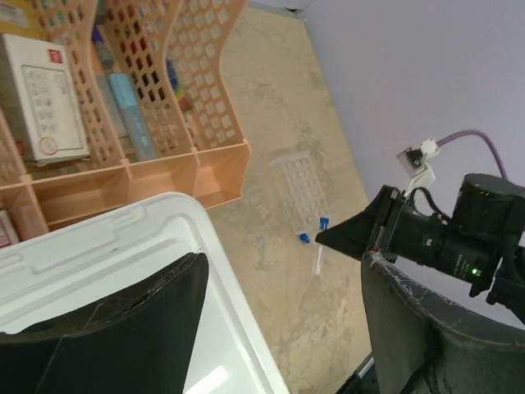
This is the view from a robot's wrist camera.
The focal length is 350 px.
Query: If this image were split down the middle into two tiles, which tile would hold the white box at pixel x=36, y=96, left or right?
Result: left
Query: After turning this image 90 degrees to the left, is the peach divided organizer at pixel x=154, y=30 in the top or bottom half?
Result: bottom
